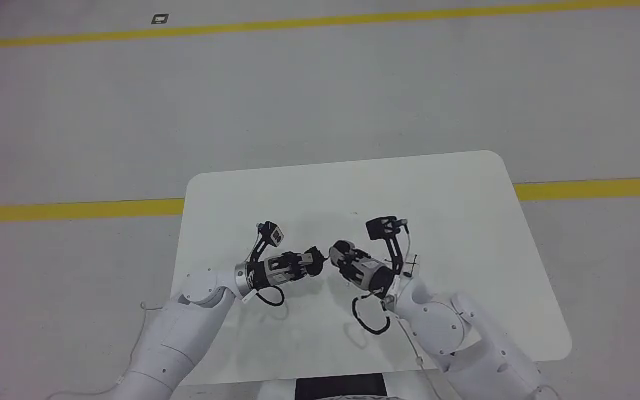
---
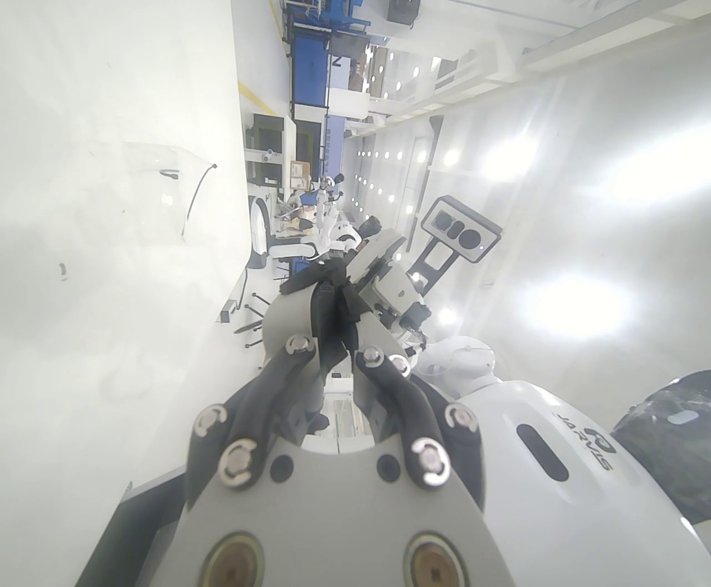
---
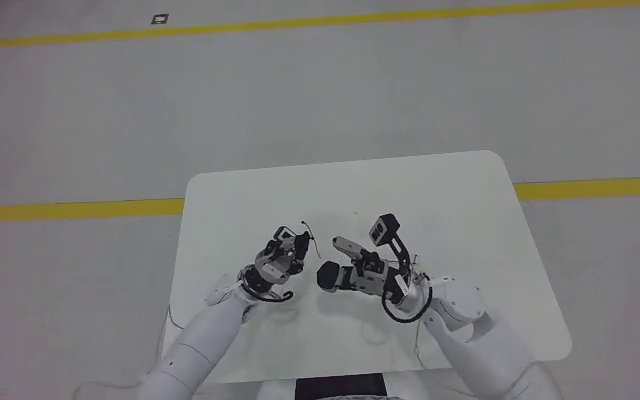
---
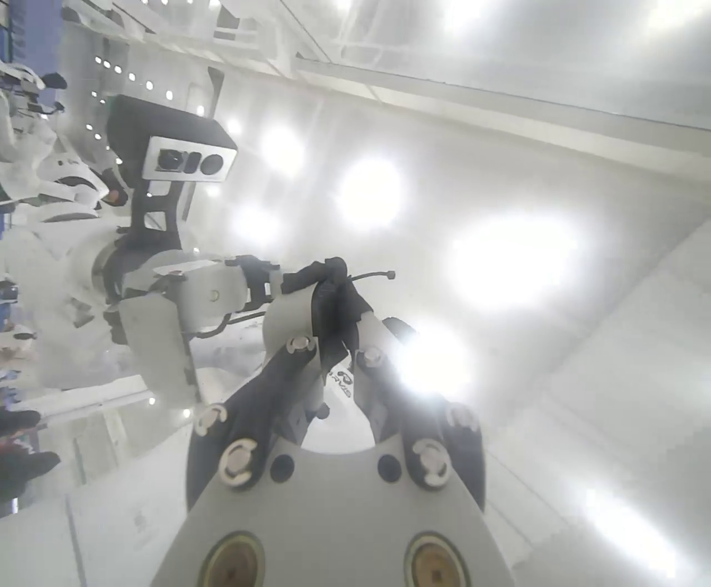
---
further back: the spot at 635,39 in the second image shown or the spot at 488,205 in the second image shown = spot at 488,205 in the second image shown
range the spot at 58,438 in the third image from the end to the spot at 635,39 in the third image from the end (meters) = 5.36
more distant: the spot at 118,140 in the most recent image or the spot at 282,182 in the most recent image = spot at 282,182 in the most recent image
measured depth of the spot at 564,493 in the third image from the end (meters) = 0.29
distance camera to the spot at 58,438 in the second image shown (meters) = 0.17
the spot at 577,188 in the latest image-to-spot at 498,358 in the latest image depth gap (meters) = 0.87
